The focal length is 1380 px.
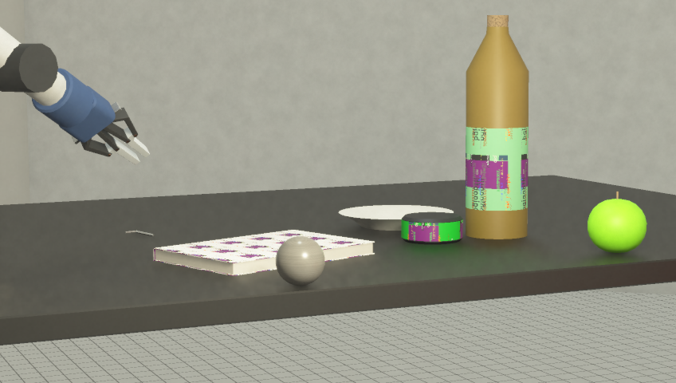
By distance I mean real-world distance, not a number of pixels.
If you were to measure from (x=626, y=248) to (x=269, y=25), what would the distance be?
3.636m

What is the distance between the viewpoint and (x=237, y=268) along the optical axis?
5.423 feet

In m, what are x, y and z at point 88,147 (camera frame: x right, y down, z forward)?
(-0.372, -0.066, 2.057)

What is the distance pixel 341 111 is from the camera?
523.7 centimetres

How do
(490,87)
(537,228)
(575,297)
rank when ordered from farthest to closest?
(575,297)
(537,228)
(490,87)

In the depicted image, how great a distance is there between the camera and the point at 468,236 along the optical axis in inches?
77.05

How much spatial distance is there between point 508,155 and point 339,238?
0.272m

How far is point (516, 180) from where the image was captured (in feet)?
6.322

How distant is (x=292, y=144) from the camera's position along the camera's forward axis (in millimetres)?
5313

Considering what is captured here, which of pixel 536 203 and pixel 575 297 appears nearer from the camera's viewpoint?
pixel 536 203

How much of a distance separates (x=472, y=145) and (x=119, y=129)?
53.9 centimetres

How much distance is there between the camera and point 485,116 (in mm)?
1915

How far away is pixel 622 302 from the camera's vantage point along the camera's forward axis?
478.6 centimetres

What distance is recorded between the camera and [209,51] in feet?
17.642

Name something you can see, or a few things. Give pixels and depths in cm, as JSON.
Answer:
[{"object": "plate", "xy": [386, 215], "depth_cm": 213.0}, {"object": "can", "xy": [432, 227], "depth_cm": 187.8}]

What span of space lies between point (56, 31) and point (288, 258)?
4226 millimetres

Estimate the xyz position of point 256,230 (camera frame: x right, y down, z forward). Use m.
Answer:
(-0.121, 0.057, 2.037)

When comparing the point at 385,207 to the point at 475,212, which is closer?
the point at 475,212
